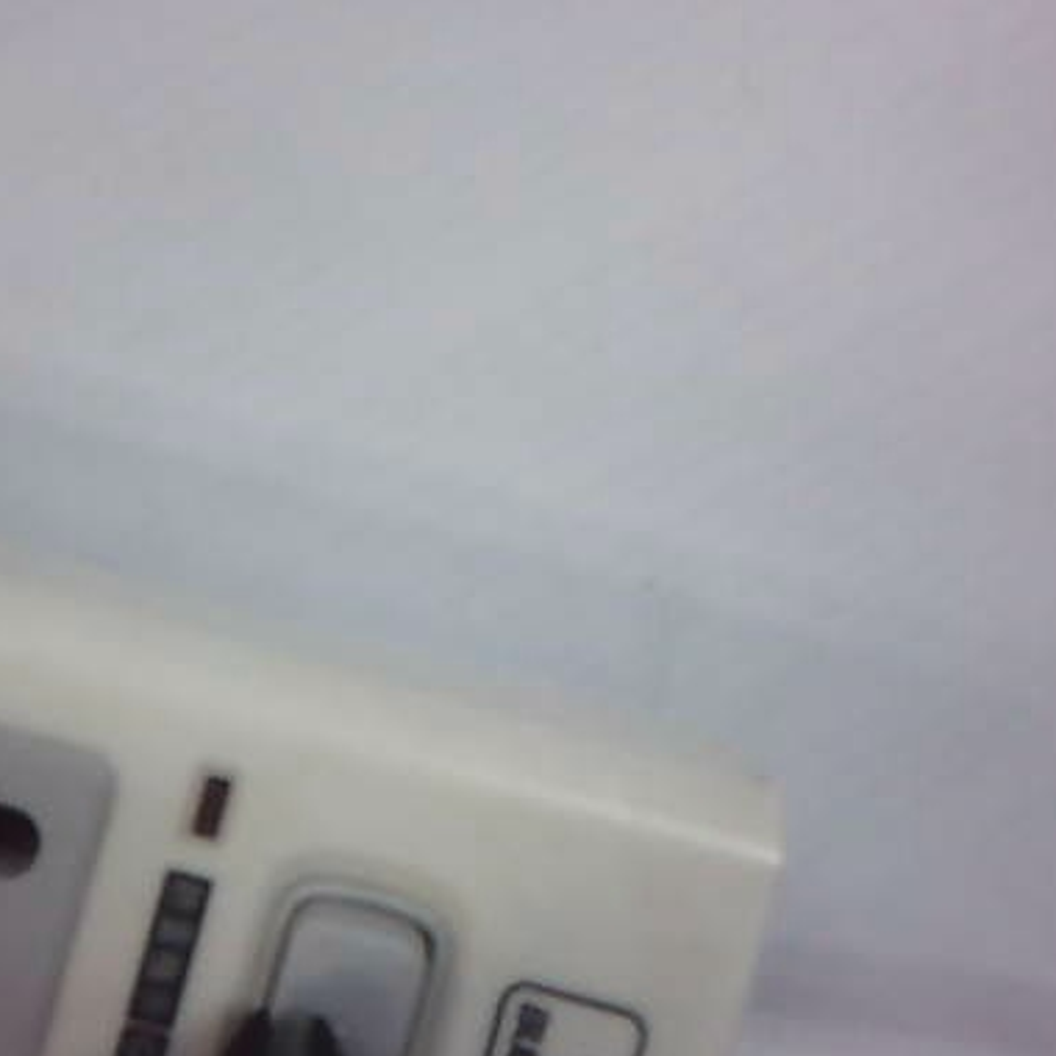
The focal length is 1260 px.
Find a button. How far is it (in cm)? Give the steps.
Position in the image: (343, 982)
Edge pixels: (271, 980), (417, 1033)
Apparent size = √((417 - 271)² + (1033 - 980)²) = 155 px
Physical size ≈ 1.3 cm
Depth = focal length × physical size / apparent size = 1260 × 1.3 / 155 = 10.6 cm
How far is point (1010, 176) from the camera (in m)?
0.140
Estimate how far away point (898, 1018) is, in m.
0.142
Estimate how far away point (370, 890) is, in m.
0.103
